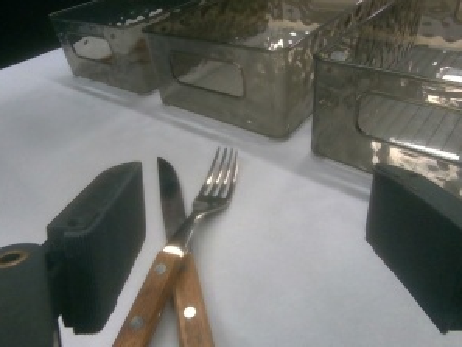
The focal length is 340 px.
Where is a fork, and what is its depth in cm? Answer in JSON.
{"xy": [212, 199], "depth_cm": 23.1}
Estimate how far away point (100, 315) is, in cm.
7.2
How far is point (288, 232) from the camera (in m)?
0.205
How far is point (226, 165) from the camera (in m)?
0.263
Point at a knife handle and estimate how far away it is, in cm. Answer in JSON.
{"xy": [187, 291], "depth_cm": 16.7}
